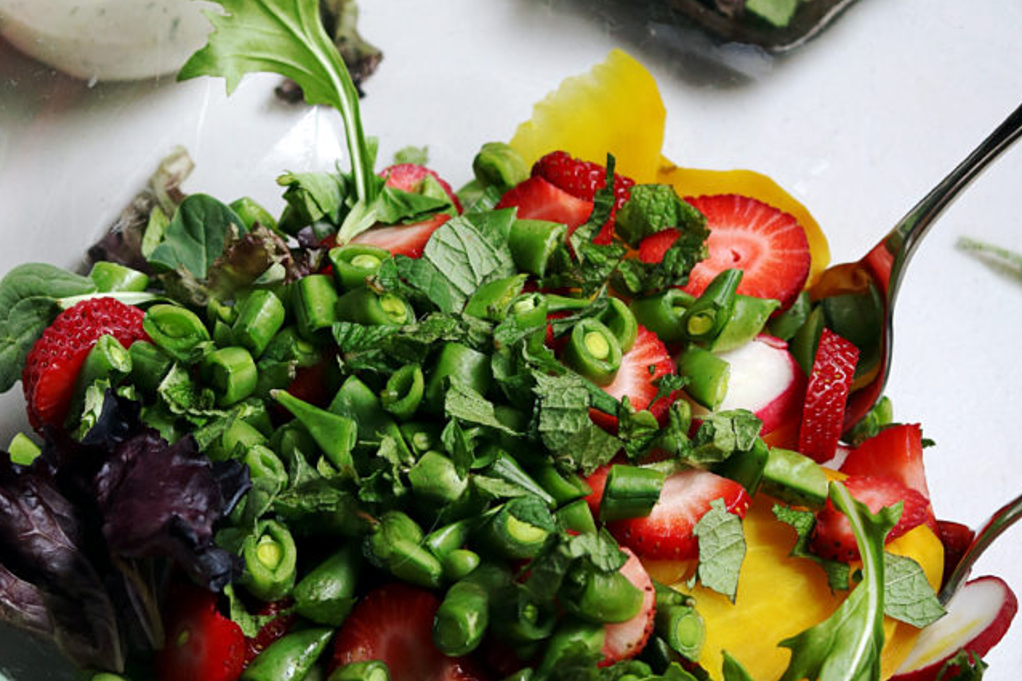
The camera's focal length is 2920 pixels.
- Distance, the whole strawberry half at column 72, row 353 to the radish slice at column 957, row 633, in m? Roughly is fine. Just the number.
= 0.18
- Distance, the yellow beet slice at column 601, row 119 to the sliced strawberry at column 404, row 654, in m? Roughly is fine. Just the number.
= 0.15
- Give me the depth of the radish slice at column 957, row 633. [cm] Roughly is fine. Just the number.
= 57
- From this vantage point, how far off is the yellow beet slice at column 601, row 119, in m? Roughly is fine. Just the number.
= 0.65
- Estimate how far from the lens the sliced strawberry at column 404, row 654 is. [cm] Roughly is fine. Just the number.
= 55
